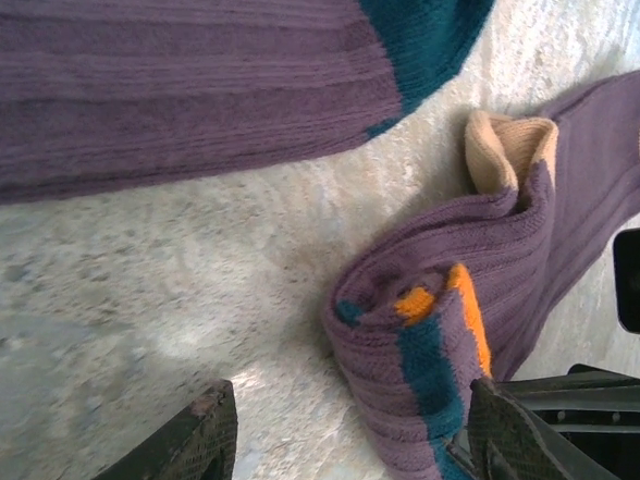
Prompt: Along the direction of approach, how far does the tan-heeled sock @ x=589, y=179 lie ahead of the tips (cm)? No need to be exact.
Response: 15 cm

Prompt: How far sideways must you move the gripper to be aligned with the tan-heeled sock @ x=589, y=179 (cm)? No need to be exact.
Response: Right 12 cm

